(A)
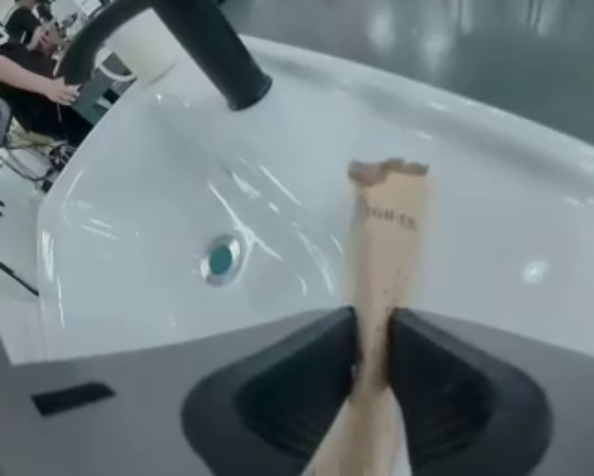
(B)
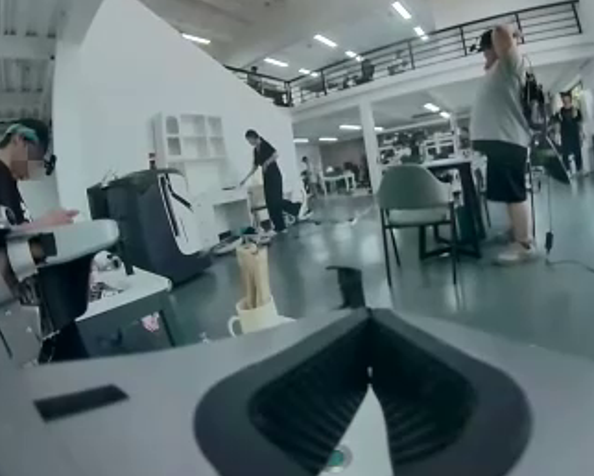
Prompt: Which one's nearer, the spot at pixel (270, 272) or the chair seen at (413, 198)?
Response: chair seen at (413, 198)

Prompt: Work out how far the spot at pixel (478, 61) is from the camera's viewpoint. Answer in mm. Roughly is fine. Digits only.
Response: 3991

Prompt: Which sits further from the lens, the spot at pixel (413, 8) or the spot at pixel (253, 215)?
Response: spot at pixel (413, 8)

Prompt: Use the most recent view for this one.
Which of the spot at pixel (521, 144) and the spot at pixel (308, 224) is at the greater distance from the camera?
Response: spot at pixel (308, 224)

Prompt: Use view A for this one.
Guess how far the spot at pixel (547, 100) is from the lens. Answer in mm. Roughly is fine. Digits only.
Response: 477

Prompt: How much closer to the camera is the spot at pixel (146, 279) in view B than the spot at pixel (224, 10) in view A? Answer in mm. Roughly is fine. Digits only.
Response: 449

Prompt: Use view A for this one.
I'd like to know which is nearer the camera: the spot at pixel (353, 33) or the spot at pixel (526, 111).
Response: spot at pixel (526, 111)

